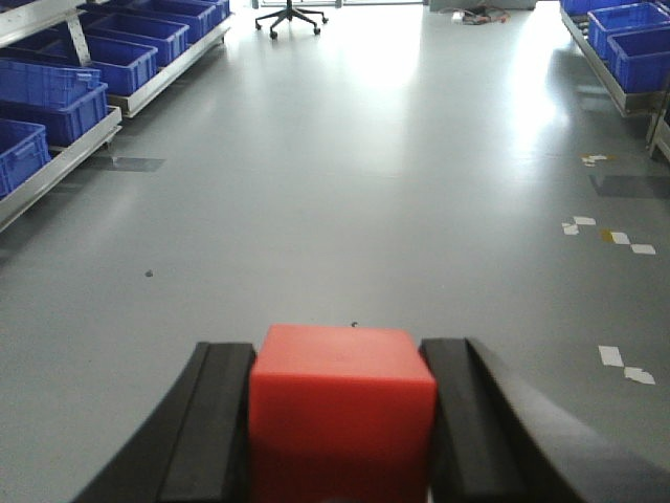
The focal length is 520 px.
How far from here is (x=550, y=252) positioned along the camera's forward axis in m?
1.739

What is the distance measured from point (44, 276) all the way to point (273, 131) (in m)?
1.310

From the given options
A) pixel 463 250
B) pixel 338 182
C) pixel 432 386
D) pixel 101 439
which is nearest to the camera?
pixel 432 386

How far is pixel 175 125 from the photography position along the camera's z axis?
2825 mm

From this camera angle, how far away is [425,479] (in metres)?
0.099

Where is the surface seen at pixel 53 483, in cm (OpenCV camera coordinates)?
(-63.9, 56.8, 117.7)

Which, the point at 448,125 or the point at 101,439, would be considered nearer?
the point at 101,439

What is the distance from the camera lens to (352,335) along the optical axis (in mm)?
109

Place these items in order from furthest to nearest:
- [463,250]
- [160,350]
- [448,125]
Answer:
1. [448,125]
2. [463,250]
3. [160,350]

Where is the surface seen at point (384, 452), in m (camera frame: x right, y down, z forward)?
(0.009, 0.040, 0.095)

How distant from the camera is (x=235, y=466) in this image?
0.272 feet

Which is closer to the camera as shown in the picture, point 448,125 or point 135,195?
point 135,195

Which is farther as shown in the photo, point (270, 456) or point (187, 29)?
point (187, 29)

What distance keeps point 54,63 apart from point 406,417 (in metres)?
2.904

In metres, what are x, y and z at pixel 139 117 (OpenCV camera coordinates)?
(-1.109, -0.654, 2.940)

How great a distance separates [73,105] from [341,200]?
1.139 meters

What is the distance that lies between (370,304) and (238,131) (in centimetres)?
149.1

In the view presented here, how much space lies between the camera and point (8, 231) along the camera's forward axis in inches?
80.40

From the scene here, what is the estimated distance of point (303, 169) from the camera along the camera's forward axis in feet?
7.640

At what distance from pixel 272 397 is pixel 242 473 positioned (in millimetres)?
14

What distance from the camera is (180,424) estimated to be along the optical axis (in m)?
0.087

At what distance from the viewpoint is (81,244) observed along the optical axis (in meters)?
1.941

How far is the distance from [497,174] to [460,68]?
1380mm
